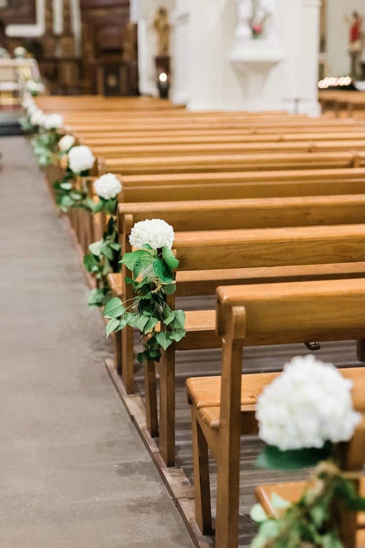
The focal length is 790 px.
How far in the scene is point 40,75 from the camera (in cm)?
1950

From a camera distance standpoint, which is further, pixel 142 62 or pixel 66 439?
pixel 142 62

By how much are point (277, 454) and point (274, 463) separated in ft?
0.05

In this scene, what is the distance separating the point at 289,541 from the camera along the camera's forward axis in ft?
3.82

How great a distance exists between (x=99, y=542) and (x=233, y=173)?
2153mm

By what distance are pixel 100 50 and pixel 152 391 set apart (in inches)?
652

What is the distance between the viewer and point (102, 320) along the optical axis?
165 inches

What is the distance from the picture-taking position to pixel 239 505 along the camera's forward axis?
2.11 m

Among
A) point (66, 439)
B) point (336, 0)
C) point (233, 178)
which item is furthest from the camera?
point (336, 0)

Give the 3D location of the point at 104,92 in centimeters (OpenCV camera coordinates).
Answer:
(-169, -392, 1709)

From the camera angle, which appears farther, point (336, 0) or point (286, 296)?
point (336, 0)

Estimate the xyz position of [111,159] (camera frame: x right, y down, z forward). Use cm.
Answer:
(-38, -61, 419)

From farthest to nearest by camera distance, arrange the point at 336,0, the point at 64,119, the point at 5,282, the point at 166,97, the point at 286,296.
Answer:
1. the point at 336,0
2. the point at 166,97
3. the point at 64,119
4. the point at 5,282
5. the point at 286,296

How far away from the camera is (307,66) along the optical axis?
8.91 m

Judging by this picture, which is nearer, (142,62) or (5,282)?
(5,282)

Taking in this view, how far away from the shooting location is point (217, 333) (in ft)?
5.77

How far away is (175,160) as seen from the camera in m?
4.18

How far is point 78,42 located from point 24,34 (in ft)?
4.48

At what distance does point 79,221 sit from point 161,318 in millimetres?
3488

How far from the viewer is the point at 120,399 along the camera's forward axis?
318 cm

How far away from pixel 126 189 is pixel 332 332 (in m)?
1.77

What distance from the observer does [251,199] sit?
3162 mm

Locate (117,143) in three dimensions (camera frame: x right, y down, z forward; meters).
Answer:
(-0.42, -0.84, 5.10)
